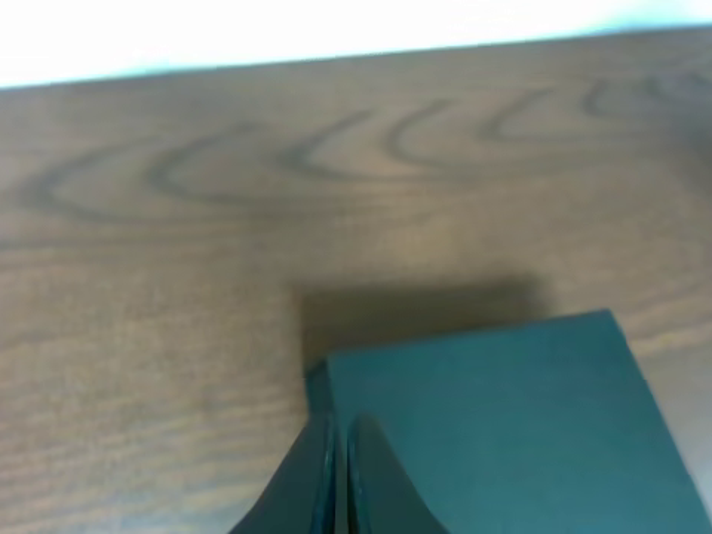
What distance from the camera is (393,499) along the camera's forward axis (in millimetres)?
61

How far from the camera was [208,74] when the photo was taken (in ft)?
1.373

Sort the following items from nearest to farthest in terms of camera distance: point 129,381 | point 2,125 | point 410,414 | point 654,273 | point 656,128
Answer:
1. point 410,414
2. point 129,381
3. point 2,125
4. point 654,273
5. point 656,128

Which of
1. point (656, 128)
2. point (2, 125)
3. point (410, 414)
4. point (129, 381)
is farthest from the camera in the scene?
point (656, 128)

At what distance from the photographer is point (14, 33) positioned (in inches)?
13.65

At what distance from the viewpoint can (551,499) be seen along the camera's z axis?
27.3cm

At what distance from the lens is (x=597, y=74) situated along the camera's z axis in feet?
1.775

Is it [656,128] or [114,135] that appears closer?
[114,135]

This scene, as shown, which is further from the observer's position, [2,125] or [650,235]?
[650,235]

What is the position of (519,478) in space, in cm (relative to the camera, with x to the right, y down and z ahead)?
(9.2, 11.9, 27.2)

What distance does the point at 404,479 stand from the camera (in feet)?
0.220

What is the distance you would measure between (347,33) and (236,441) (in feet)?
1.206

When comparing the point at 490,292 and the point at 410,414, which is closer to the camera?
the point at 410,414

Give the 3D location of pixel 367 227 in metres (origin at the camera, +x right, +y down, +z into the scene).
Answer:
(0.009, -0.033, 0.403)

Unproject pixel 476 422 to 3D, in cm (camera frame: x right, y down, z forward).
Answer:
(6.9, 8.9, 27.8)

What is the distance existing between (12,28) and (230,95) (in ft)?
0.536

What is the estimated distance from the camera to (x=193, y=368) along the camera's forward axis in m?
0.332

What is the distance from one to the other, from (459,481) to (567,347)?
11.2cm

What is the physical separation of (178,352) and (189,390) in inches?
1.10

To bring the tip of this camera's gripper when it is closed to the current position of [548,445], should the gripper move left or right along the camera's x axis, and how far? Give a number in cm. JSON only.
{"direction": "right", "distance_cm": 11.6}

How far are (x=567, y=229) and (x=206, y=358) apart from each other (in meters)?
0.339

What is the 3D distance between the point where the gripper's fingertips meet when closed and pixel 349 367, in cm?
17.9

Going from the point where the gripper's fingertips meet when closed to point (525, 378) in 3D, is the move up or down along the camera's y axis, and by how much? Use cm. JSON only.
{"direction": "down", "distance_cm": 3.4}

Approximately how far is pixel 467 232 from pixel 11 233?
35.6 centimetres

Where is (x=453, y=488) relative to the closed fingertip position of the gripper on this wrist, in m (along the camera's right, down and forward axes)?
(0.057, 0.086, 0.167)

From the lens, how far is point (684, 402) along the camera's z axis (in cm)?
42.0

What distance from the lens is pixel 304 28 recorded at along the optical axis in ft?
1.409
